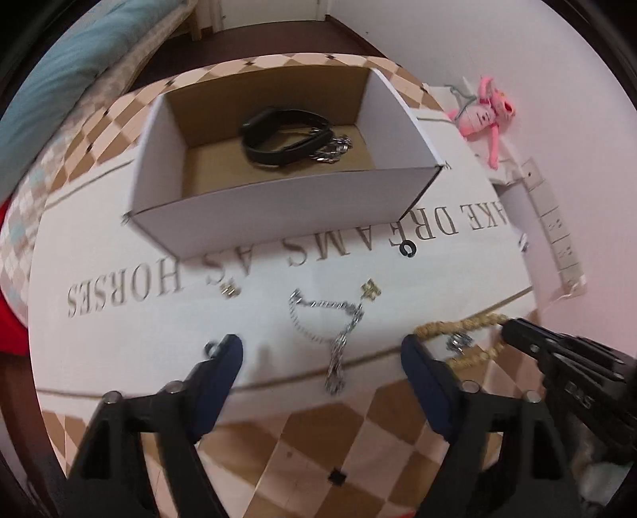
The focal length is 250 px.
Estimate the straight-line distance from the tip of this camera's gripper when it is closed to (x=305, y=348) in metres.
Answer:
0.029

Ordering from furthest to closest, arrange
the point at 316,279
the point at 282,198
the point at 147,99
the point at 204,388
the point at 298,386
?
the point at 147,99
the point at 316,279
the point at 298,386
the point at 282,198
the point at 204,388

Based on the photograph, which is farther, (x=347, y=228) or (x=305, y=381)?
(x=347, y=228)

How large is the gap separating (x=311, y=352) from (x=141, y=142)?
0.176 metres

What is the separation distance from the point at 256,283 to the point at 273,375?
0.063 metres

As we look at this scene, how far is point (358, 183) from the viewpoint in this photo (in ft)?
0.404

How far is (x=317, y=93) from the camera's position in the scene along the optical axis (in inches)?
6.65

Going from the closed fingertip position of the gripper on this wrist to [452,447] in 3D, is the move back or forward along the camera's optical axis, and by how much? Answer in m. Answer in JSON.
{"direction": "back", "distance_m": 0.084}

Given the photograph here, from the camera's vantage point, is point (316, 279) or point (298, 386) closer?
point (298, 386)

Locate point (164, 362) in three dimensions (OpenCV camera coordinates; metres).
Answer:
(-0.110, 0.064, 0.138)

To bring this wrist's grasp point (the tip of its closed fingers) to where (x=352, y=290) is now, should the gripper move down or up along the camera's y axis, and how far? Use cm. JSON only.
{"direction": "up", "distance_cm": 2.1}

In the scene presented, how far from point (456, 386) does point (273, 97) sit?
0.738 ft

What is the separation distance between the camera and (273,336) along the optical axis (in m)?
0.153

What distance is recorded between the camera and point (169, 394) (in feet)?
0.214

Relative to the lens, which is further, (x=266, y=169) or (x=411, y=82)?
(x=411, y=82)

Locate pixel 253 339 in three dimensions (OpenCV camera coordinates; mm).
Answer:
(-44, 45, 151)

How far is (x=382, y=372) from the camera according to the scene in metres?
0.153

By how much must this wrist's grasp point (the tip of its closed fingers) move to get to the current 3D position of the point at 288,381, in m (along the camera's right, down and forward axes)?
(-0.021, 0.037, 0.015)

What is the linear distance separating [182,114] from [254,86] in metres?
0.065

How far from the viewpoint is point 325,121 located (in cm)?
17.9

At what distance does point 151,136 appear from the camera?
114 millimetres

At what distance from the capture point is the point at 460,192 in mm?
208

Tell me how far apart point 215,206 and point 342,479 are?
194 mm

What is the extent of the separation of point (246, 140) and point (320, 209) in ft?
0.306

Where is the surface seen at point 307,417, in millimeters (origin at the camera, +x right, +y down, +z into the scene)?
(-9, 96, 140)

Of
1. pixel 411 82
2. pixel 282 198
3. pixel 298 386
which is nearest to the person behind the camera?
pixel 282 198

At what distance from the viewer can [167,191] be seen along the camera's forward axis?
0.144 m
